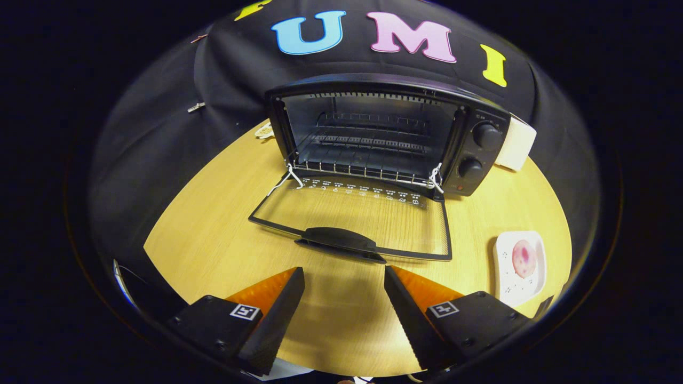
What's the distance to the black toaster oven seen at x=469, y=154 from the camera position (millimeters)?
186 mm.
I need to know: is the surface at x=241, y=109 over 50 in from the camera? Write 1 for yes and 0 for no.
0
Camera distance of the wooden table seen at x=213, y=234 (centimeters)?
24.4 cm.
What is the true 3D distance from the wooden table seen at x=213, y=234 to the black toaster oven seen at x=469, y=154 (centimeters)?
43.5 cm.
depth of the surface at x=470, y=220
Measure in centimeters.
23.1 cm.
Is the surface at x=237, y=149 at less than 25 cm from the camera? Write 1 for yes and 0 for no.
0
